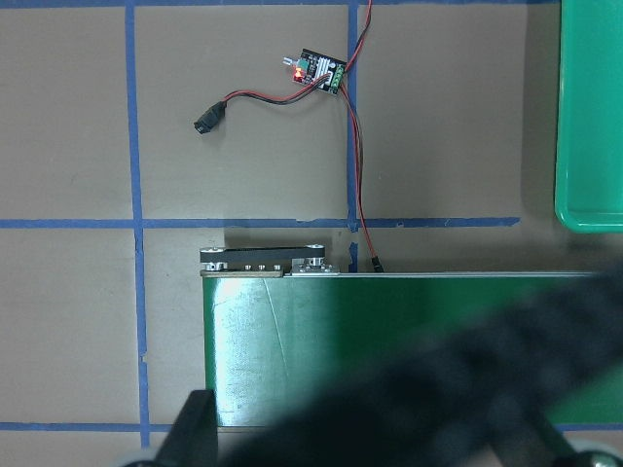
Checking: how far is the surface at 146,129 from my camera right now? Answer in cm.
49.8
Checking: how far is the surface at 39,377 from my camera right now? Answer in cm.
52.2
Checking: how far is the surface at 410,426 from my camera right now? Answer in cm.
14.5
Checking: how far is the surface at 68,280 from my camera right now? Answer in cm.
51.3
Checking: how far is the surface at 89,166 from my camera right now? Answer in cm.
50.2
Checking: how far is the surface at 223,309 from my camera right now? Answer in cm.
44.1
